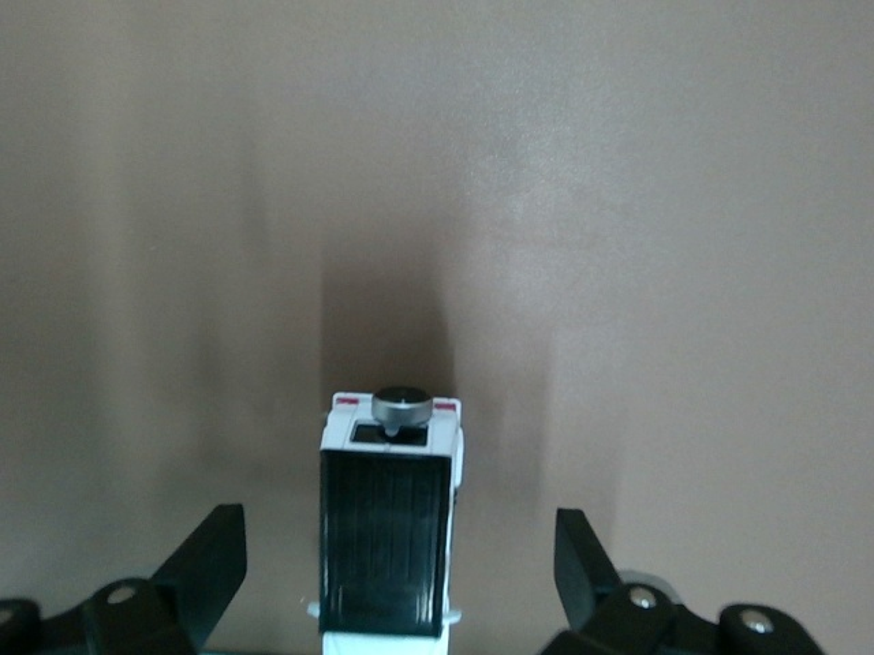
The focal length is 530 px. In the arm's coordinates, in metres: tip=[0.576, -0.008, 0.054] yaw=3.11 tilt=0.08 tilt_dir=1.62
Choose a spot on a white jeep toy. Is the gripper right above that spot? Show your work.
White jeep toy: pixel (387, 539)
Spot straight below the gripper: (406, 513)
Offset right in the picture ≈ -0.007 m
Offset up in the picture ≈ -0.009 m
Picture right, in the arm's axes = (cos(yaw), sin(yaw)) = (cos(3.11), sin(3.11)) = (-1.000, 0.032)
Picture up, in the arm's axes = (-sin(yaw), cos(yaw)) = (-0.032, -1.000)
Move = offset right · picture right + offset up · picture up = -0.007 · (-1.000, 0.032) + (-0.009) · (-0.032, -1.000) = (0.007, 0.009) m
New position = tip + move = (0.576, -0.008) + (0.007, 0.009) = (0.583, 0.001) m
Distance to move = √(0.007² + 0.009²) = 0.011 m
Lined up (within 0.02 m)? 0.011 < 0.02, so yes
